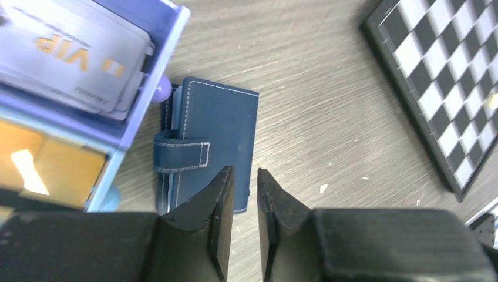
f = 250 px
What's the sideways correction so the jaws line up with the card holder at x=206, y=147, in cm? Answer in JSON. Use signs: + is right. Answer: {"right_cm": -2.7}
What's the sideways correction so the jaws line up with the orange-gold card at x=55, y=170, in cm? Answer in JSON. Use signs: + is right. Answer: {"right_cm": -11.6}
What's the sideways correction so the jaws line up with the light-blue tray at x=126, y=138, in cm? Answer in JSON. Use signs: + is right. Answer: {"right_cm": -5.5}
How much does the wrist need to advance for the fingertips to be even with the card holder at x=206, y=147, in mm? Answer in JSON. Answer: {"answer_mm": 31}
